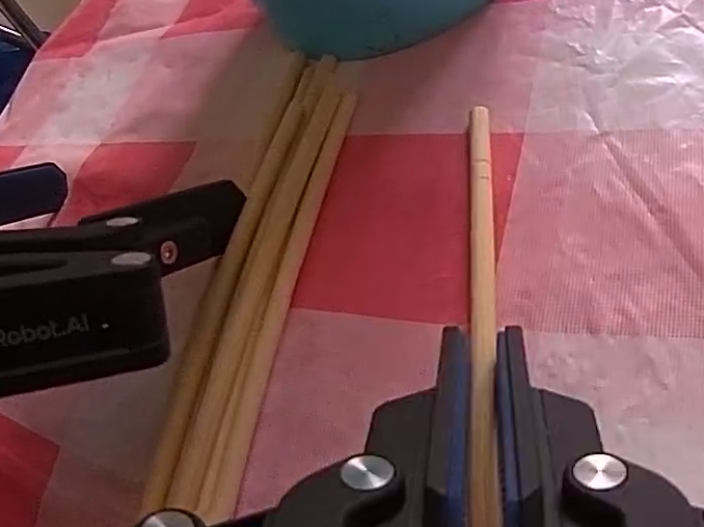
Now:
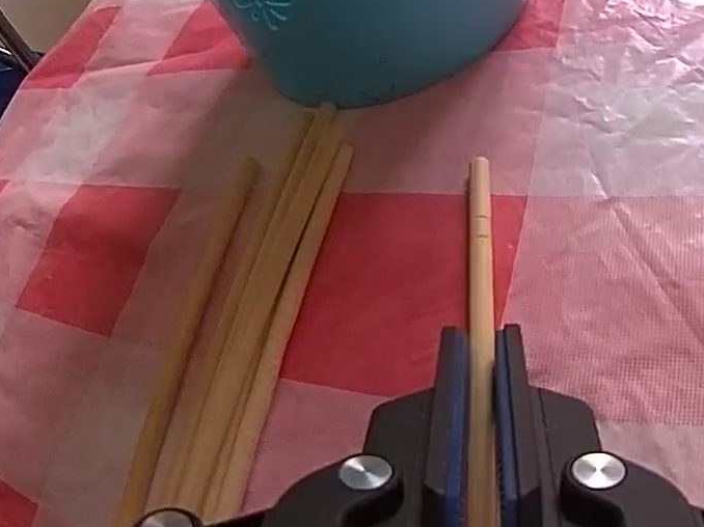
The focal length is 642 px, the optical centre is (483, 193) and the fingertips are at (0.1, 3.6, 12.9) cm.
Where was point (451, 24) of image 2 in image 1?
out of view
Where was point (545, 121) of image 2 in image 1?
[540, 66]
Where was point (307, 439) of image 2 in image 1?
[319, 361]
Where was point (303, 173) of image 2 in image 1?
[310, 121]
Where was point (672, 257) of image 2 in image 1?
[660, 185]
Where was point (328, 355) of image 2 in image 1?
[338, 283]
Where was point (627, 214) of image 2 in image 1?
[618, 146]
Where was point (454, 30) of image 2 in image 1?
out of view
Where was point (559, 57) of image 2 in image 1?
[553, 7]
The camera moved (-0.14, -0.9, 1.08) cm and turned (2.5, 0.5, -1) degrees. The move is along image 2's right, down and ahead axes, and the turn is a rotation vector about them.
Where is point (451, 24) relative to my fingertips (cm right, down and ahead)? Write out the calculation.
Same point in image 1: out of view, so can't triangulate
Estimated depth ~ 18.1 cm
Right of the camera = (x - centre x) * depth / focal length = (451 - 483) * 18.1 / 642 = -0.9 cm
Down from the camera = (y - centre y) * depth / focal length = (24 - 193) * 18.1 / 642 = -4.8 cm
Offset = (right, down, depth) - fingertips = (-0.9, -4.8, 18.1) - (0.1, 3.6, 12.9) = (-1.0, -8.4, 5.2) cm
Between the fingers? no
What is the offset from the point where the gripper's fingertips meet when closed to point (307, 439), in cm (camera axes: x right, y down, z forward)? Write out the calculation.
Same point in image 1: (319, 361)
Lens distortion: too large to triangulate
Estimated depth ~ 13.0 cm
Right of the camera ~ -3.9 cm
Down from the camera ~ 5.4 cm
Offset = (right, down, depth) - fingertips = (-3.9, 5.4, 13.0) - (0.1, 3.6, 12.9) = (-4.0, 1.8, 0.1) cm
Between the fingers? maybe
